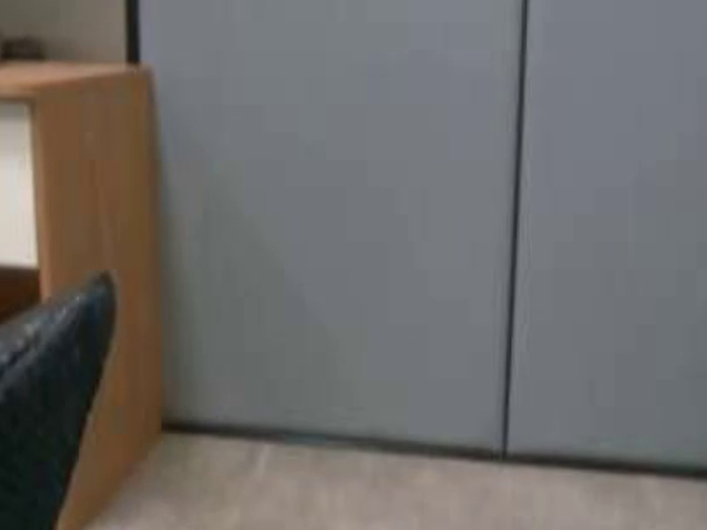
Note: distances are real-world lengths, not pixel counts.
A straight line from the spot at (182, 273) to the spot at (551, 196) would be 0.6 meters long.
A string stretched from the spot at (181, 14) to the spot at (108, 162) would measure 0.2 meters.
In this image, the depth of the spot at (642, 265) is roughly 1.2 meters.
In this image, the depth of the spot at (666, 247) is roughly 1.2 meters.
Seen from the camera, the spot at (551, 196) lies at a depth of 1.2 meters.
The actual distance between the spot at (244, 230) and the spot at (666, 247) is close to 0.6 meters.
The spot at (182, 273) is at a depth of 1.4 meters.
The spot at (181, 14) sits 1.3 meters from the camera.
